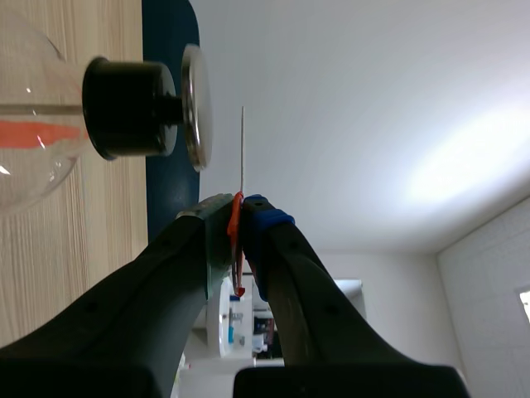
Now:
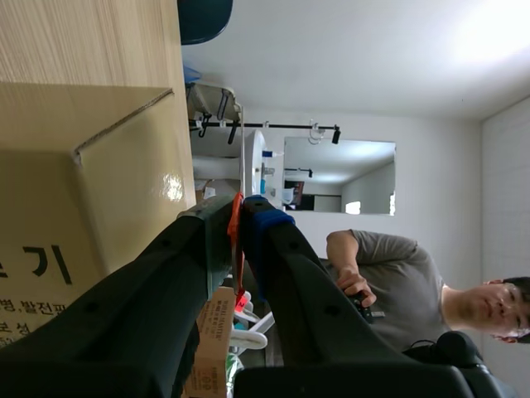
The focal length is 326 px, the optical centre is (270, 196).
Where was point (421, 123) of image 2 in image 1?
[382, 258]
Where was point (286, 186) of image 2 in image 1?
[255, 331]
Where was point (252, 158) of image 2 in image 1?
[219, 304]
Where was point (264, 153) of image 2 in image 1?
[232, 298]
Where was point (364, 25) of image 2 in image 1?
[318, 183]
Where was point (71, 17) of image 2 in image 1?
[39, 286]
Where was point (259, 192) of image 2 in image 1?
[227, 341]
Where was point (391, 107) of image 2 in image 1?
[352, 245]
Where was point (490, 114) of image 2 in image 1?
[442, 248]
